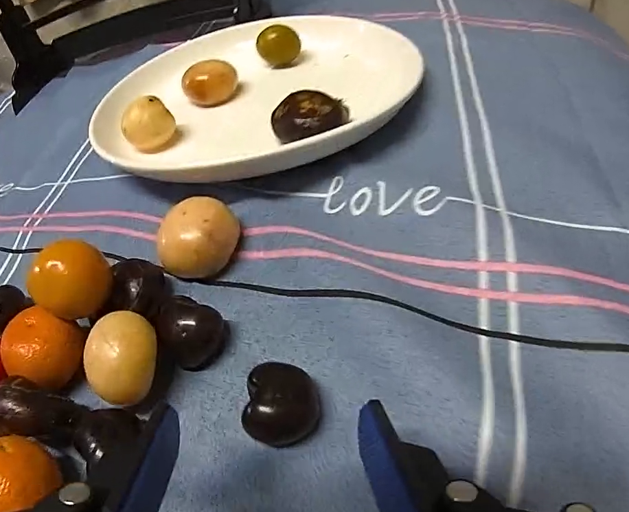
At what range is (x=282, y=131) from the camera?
25.1 centimetres

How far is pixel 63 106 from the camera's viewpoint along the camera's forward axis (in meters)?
0.403

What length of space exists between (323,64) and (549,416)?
1.046 ft

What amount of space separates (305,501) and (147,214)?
0.194m

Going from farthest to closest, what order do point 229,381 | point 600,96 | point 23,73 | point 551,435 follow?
point 23,73, point 600,96, point 229,381, point 551,435

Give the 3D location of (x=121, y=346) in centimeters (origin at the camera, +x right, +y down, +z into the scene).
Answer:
(-7.5, 3.4, 14.8)

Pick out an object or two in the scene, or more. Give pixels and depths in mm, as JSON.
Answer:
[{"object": "blue striped cloth", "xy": [584, 198], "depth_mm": 199}, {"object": "lone dark heart-shaped fruit", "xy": [281, 414], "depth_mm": 139}, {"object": "plate", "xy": [344, 60], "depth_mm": 344}]

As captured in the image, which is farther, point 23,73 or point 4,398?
point 23,73

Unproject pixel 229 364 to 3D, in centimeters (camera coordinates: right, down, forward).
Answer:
(-3.6, 4.6, 17.3)

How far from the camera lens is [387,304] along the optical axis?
6.81 inches

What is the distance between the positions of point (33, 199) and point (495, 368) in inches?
13.63

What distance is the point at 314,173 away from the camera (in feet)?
0.808

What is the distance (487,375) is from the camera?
14.7cm

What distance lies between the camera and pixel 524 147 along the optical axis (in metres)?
0.232

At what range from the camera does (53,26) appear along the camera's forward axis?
1094mm

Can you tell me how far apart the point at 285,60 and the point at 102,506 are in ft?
1.168

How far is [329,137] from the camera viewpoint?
21.8cm

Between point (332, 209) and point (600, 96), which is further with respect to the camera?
point (600, 96)
